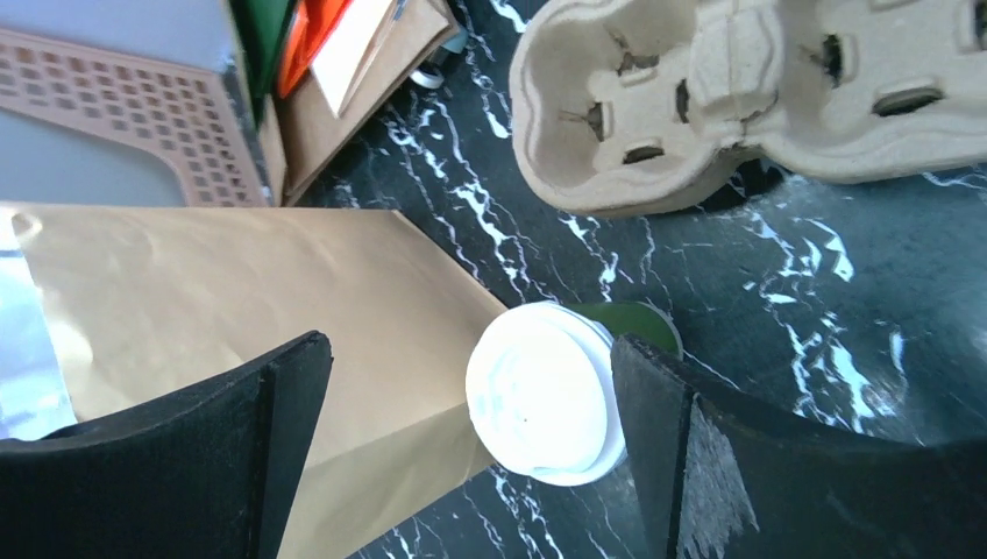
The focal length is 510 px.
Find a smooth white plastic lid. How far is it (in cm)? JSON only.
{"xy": [539, 373], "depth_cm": 23.6}
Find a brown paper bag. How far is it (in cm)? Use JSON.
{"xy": [183, 288], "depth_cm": 24.3}
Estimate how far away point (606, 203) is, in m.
0.23
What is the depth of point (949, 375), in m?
0.23
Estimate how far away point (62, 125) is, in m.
0.50
